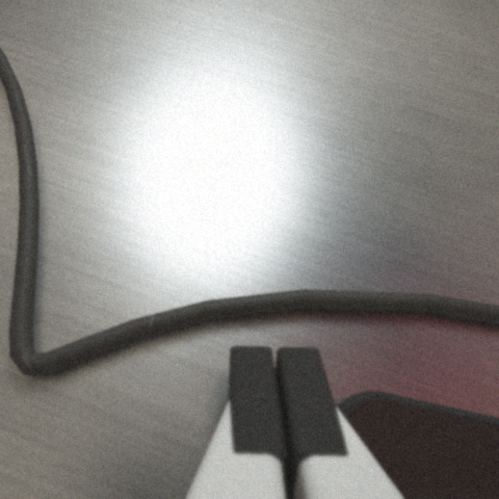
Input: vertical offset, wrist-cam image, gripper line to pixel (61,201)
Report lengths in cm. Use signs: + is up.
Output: 2.3
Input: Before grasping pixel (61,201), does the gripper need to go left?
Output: Yep
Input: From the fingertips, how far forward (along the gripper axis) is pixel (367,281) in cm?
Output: 2.8
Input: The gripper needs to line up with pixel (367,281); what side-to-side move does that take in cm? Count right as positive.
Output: 2.8
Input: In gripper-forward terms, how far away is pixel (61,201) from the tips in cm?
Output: 3.8
